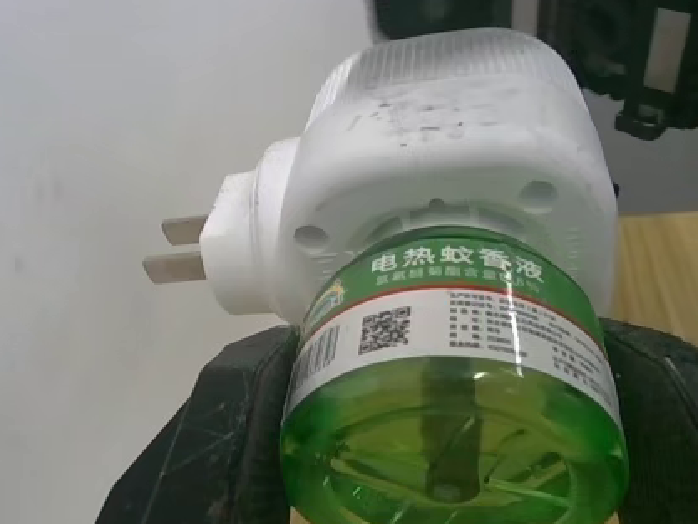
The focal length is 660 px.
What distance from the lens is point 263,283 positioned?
0.340ft

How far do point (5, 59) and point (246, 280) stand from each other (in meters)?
0.19

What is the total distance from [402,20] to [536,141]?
0.163 ft

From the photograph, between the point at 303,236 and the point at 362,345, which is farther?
the point at 303,236

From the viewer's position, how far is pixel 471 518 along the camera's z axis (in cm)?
7.9

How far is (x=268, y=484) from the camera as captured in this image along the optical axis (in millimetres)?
72

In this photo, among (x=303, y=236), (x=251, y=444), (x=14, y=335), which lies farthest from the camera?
(x=14, y=335)

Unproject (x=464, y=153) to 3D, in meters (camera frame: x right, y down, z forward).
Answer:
(0.015, -0.014, 0.084)

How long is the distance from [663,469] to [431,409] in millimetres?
27

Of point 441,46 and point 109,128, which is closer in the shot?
point 441,46

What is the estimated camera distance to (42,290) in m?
0.24

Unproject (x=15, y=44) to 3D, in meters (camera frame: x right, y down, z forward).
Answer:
(-0.119, -0.077, 0.245)

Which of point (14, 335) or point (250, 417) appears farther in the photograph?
point (14, 335)

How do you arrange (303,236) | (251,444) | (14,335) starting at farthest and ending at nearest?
(14,335)
(303,236)
(251,444)

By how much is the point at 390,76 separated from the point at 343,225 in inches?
0.96

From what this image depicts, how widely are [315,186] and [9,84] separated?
19.7cm

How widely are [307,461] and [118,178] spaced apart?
0.24 meters

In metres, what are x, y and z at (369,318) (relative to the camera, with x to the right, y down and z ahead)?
(0.002, 0.006, 0.074)

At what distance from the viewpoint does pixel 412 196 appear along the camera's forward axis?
3.47 inches

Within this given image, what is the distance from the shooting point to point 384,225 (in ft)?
0.30

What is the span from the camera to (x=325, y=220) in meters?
0.09

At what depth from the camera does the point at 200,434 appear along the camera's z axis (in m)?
0.07

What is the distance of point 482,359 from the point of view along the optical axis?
0.07m
